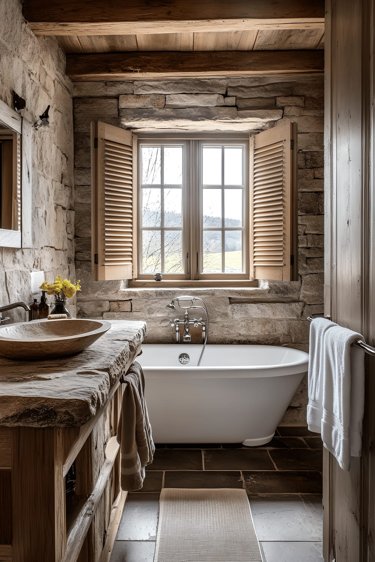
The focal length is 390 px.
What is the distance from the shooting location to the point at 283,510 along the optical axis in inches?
79.4

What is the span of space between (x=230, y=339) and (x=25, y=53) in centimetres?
237

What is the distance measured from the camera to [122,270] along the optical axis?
10.1 feet

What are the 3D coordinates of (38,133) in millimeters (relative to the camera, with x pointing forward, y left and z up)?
(2324, 901, 892)

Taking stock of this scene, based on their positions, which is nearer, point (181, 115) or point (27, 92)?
point (27, 92)

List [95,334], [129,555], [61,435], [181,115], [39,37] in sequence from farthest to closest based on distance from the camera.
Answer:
1. [181,115]
2. [39,37]
3. [129,555]
4. [95,334]
5. [61,435]

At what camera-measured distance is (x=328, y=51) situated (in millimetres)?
1643

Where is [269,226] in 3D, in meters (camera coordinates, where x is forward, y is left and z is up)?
(3.04, -0.65, 0.43)

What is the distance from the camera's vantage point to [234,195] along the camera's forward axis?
336cm

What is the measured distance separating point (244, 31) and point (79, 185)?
5.33 ft

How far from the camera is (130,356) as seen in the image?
1591mm

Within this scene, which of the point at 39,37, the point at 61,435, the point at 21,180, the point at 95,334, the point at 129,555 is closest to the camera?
the point at 61,435

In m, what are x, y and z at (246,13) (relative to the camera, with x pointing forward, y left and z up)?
(2.29, -0.35, 1.59)

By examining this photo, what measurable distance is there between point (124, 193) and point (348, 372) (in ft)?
7.72

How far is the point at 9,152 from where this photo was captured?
190cm

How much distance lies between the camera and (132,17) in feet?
7.53

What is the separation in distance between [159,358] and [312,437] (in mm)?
1296

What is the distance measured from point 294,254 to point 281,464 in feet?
4.81

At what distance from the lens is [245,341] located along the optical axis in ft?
10.3

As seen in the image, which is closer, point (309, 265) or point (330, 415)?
point (330, 415)

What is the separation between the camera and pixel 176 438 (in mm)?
2611

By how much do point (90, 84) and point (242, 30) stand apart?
123cm

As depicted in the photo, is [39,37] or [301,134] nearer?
[39,37]
